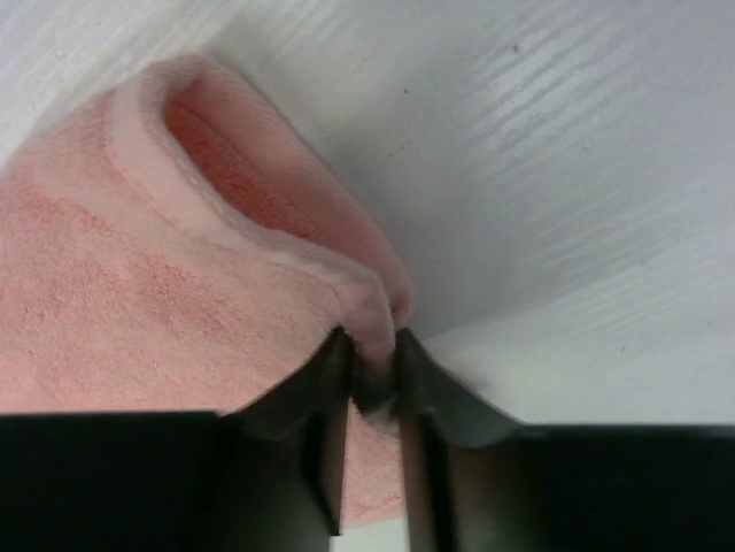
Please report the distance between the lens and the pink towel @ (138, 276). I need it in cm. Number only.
13.2

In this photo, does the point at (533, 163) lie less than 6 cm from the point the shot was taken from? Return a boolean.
false

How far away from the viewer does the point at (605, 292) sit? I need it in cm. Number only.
13.4

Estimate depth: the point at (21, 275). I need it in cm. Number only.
13.4

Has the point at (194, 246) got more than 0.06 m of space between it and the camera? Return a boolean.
true

